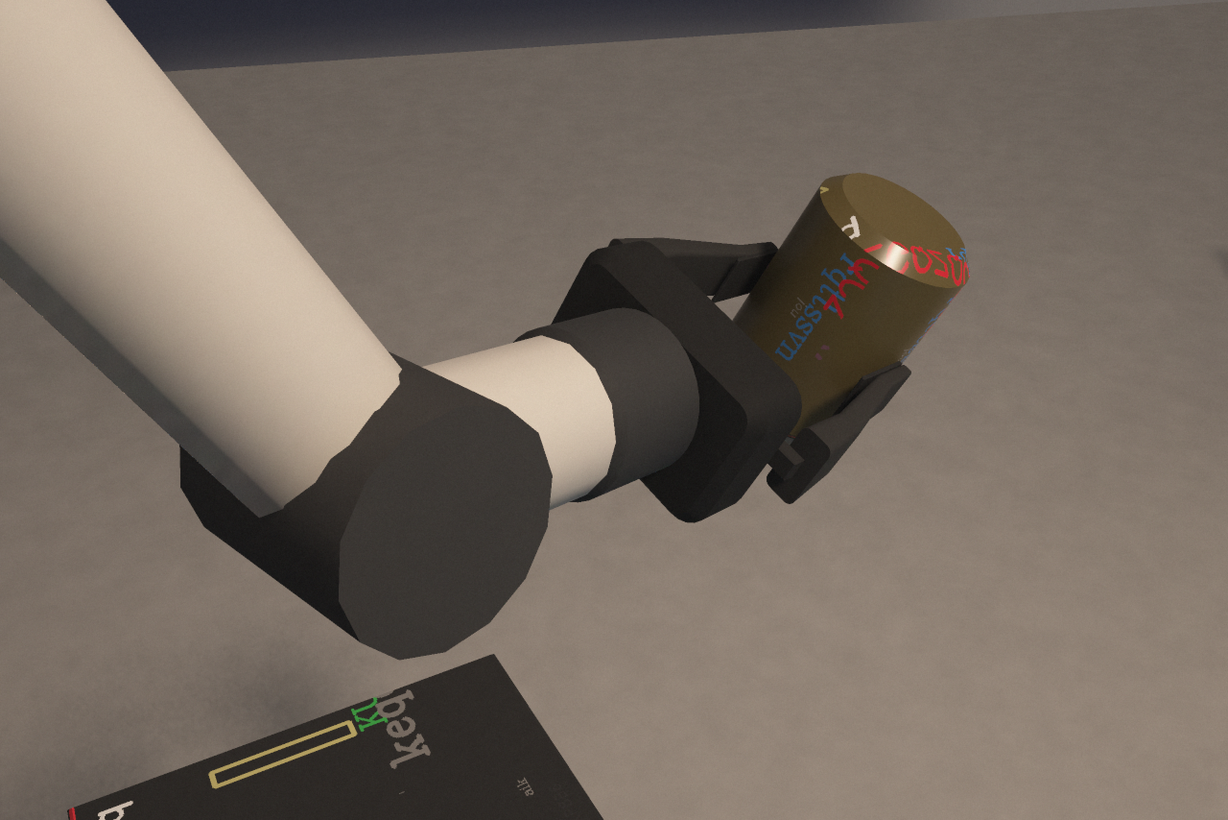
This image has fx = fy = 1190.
Please estimate how far the surface at 710,290 lies from the jar at 853,288.
[A] 9.8 cm
[B] 15.4 cm
[C] 6.2 cm
-> C
What distance is the jar at 853,288 from the camera at?
[A] 188.7 cm
[B] 42.8 cm
[C] 70.2 cm
[D] 115.1 cm
-> B
At what distance from the camera does the surface at 1175,67 appear?
[A] 367.6 cm
[B] 735.3 cm
-> A
What's farther from the viewpoint: the surface at 1168,672 or the surface at 777,335?
[A] the surface at 777,335
[B] the surface at 1168,672
-> B
